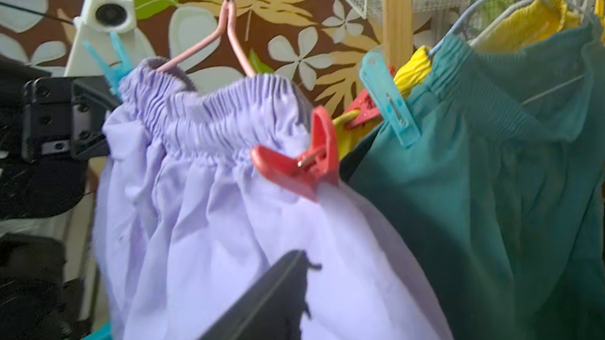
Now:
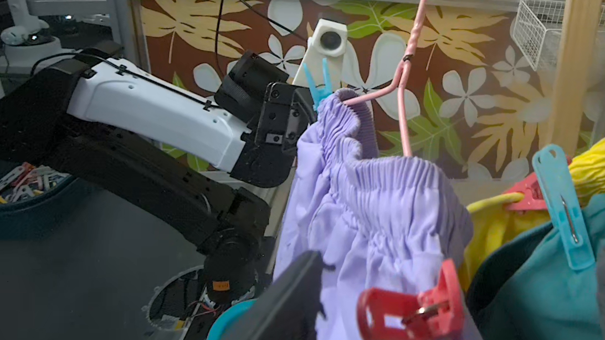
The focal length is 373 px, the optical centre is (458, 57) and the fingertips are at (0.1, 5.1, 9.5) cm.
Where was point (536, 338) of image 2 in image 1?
[386, 205]
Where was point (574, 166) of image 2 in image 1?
[400, 75]
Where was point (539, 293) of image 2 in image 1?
[382, 171]
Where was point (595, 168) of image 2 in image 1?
[416, 72]
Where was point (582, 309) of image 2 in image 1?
[417, 171]
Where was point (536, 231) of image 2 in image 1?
[372, 133]
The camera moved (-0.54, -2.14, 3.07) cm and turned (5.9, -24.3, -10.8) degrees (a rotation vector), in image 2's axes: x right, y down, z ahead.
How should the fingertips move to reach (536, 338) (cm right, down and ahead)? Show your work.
Match in image 1: (386, 205)
Lens distortion: small, but non-square pixels can throw off triangulation
Depth by eye ≈ 17.7 cm
Right of the camera ≈ 3.7 cm
Down from the camera ≈ 12.4 cm
From the fingertips = (right, down, depth) − fingertips = (3.7, 12.4, 17.7) − (0.1, 5.1, 9.5) = (3.6, 7.3, 8.2) cm
Between the fingers? no
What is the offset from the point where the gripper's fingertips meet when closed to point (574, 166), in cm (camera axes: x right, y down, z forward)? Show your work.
Match in image 1: (400, 75)
Lens distortion: small, but non-square pixels can throw off triangulation
Depth by eye ≈ 24.2 cm
Right of the camera ≈ 7.6 cm
Down from the camera ≈ 6.6 cm
From the fingertips = (right, down, depth) − fingertips = (7.6, 6.6, 24.2) − (0.1, 5.1, 9.5) = (7.5, 1.5, 14.7) cm
Between the fingers? no
